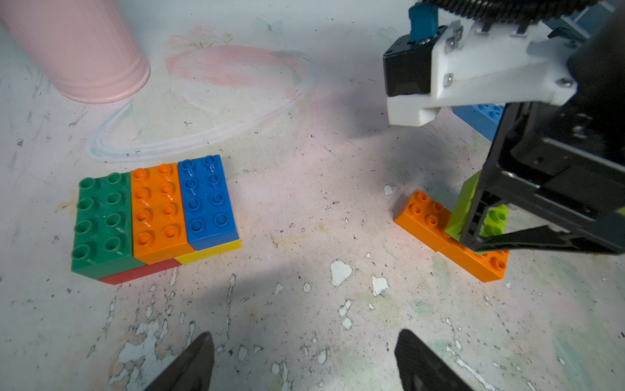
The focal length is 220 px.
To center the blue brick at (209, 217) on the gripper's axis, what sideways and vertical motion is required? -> 68 millimetres to the left and 13 millimetres up to line up with the blue brick at (209, 217).
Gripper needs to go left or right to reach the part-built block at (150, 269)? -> Confirmed: left.
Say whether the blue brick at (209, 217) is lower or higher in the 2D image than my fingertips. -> In the 2D image, the blue brick at (209, 217) appears higher than the fingertips.
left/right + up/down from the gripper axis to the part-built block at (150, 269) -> In the gripper frame, pointing the fingers straight at the part-built block at (150, 269) calls for a shift of 114 millimetres to the left and 22 millimetres down.
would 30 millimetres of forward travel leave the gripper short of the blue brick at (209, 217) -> yes
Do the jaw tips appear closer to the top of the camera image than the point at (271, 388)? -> Yes.
